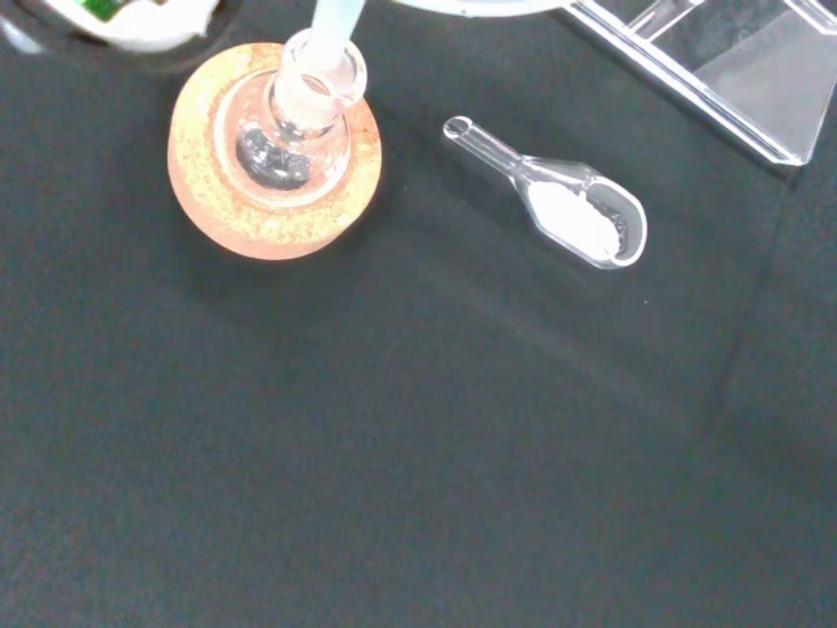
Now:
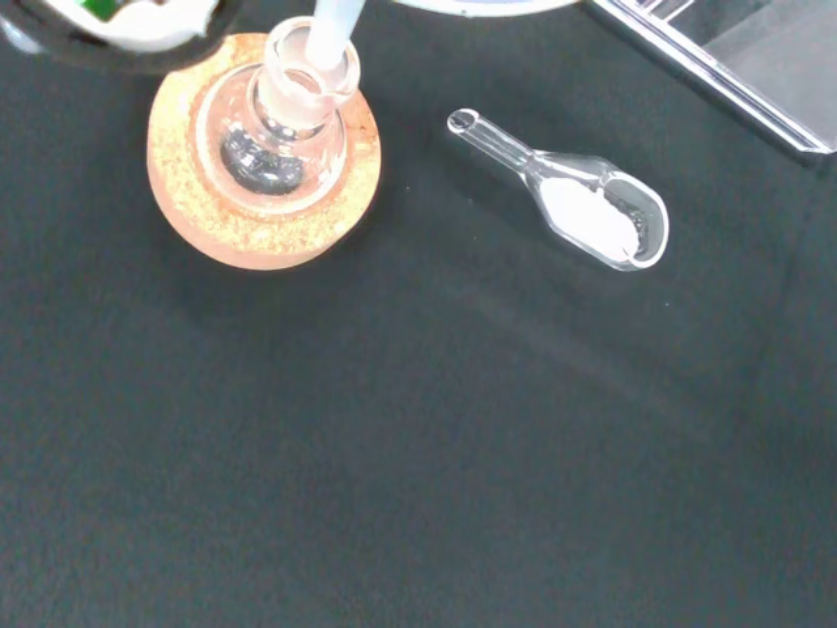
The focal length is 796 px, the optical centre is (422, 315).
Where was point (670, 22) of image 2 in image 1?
[652, 42]
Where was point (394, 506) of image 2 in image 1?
[388, 483]
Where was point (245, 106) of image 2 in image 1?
[261, 108]
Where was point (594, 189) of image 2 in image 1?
[577, 192]
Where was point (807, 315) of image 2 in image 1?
[778, 316]
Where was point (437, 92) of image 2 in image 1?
[434, 101]
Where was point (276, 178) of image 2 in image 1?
[286, 174]
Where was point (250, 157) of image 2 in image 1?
[263, 154]
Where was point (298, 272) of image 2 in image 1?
[304, 263]
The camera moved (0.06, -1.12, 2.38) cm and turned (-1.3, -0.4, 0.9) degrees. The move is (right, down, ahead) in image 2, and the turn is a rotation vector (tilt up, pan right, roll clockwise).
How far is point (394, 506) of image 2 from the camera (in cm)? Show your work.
Match in image 1: (388, 483)
Lens distortion: small
Corrected for the turn = (388, 483) rotated by (1.3, 0.4, -0.9) degrees = (396, 465)
Shift in y = 465 − 506 = -41 px
Pixels from centre = 465 − 315 = 150 px
Depth = (focal length × move down − pixels from centre × move ahead) / shift = (796 × (-1.12) − 150 × 2.38) / (-41) = (-891.52 − 357) / (-41) = -1248.52 / (-41) = 30.5 cm
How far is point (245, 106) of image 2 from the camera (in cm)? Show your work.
Match in image 1: (261, 108)
Lens distortion: small
Corrected for the turn = (261, 108) rotated by (1.3, 0.4, -0.9) degrees = (262, 91)
Shift in x = 262 − 245 = 17 px
Pixels from centre = 262 − 422 = -160 px
Depth = (focal length × move right − pixels from centre × move ahead) / shift = (796 × 0.06 − (-160) × 2.38) / 17 = (47.76 − (-380.8)) / 17 = 428.56 / 17 = 25.2 cm
